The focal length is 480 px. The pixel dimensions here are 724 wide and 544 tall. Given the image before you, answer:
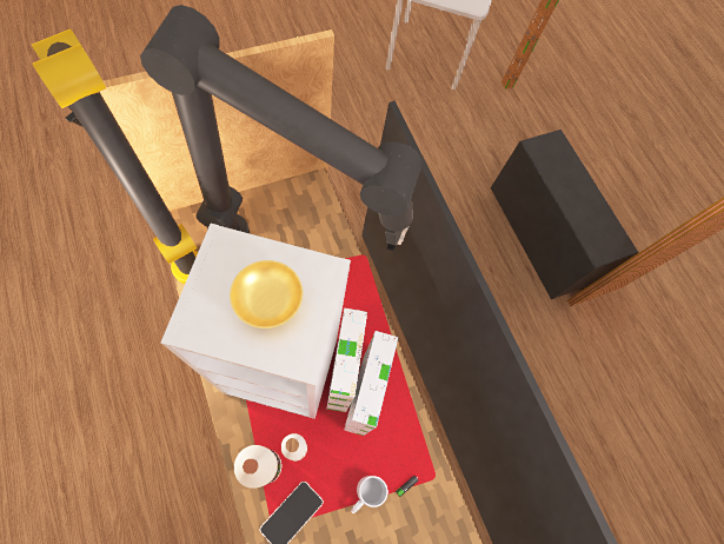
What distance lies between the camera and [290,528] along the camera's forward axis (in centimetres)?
116.9

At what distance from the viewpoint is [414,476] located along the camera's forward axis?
1.239m

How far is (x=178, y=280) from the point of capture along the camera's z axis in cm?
139.6

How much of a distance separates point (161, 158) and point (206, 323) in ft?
2.228

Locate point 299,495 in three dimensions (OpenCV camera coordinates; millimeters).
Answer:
(-160, 575, 1201)

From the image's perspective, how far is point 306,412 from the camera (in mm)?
1275

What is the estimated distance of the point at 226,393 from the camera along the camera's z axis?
4.161 ft

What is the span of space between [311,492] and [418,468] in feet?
0.955

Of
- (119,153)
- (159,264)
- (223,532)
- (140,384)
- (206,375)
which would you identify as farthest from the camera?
(159,264)

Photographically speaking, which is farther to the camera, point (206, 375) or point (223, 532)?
point (223, 532)

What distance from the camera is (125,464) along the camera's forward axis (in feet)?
5.856

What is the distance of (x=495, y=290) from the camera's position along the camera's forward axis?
2.217 m

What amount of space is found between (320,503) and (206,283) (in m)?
0.712

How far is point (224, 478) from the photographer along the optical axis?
1800 millimetres

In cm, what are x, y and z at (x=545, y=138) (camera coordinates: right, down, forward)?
(79.3, -57.6, 210.5)

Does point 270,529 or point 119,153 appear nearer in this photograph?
point 119,153

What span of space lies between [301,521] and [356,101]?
6.808 ft

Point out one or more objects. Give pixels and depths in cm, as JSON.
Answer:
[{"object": "box", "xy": [347, 360], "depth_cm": 104.5}, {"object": "phone", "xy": [291, 516], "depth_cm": 118.0}, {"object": "bottle", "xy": [257, 466], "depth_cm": 94.1}]
